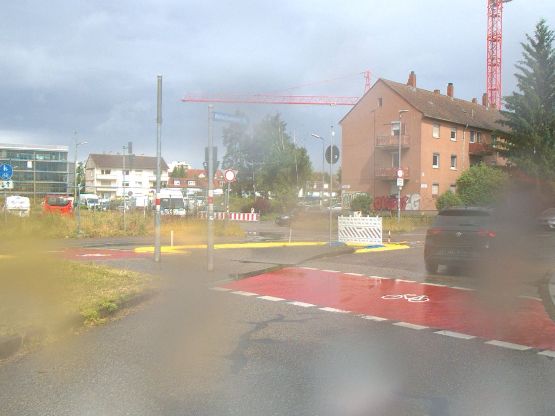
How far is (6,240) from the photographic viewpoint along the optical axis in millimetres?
24375

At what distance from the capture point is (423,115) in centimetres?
5745

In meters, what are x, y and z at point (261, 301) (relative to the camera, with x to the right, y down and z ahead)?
(-0.25, 1.43, 10.09)

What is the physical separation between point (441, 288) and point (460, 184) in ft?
162

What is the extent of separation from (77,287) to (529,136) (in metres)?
56.7

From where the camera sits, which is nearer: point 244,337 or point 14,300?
point 244,337

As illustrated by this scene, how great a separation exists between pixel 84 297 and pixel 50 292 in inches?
44.7

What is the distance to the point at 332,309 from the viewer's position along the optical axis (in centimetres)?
937

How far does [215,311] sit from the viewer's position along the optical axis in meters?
9.04

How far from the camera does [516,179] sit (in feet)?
192

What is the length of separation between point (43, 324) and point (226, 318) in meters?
2.30

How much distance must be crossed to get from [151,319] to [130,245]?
1605cm

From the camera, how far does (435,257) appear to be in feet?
45.3

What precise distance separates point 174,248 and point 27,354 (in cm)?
1497

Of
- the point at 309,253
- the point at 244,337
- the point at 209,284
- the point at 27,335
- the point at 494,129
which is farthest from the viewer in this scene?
the point at 494,129

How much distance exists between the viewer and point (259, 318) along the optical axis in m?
8.57

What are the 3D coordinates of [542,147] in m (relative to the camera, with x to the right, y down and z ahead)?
(25.28, -5.56, 59.08)

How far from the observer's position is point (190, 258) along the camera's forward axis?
17.3 metres

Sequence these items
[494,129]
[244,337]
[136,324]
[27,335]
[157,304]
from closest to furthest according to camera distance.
[27,335]
[244,337]
[136,324]
[157,304]
[494,129]

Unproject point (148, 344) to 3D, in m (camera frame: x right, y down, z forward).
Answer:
(-1.38, 1.39, 6.82)

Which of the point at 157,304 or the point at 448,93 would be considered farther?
the point at 448,93

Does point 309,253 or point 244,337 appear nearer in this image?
point 244,337

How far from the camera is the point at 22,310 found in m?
7.70
